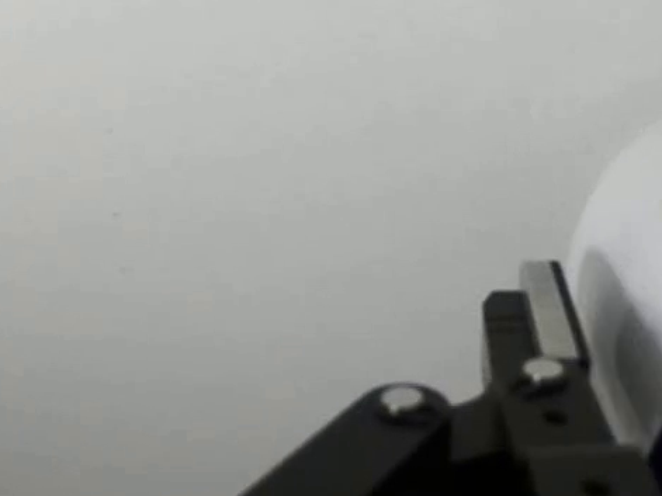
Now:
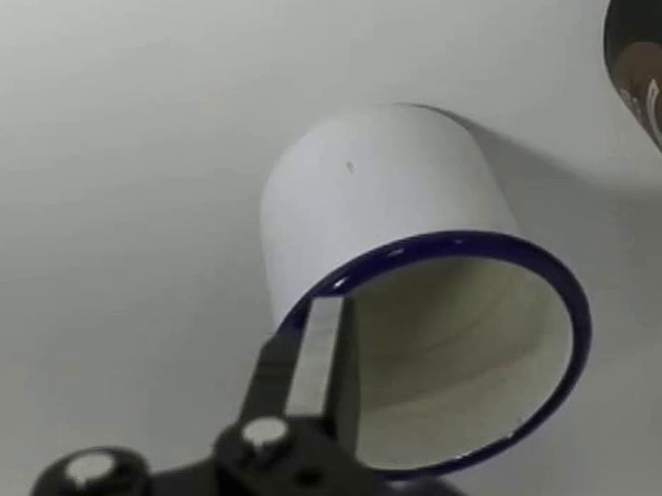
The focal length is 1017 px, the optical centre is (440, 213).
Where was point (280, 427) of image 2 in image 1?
on the gripper
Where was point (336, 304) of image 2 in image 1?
on the gripper
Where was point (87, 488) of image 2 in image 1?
on the gripper
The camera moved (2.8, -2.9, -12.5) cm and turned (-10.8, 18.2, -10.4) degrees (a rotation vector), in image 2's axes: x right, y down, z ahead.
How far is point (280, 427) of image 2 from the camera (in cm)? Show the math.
Same point in image 1: it moves with the camera, so can't triangulate
Depth by eye ~ 11.6 cm
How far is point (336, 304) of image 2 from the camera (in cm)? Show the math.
Same point in image 1: it moves with the camera, so can't triangulate
Depth by eye ~ 15.0 cm
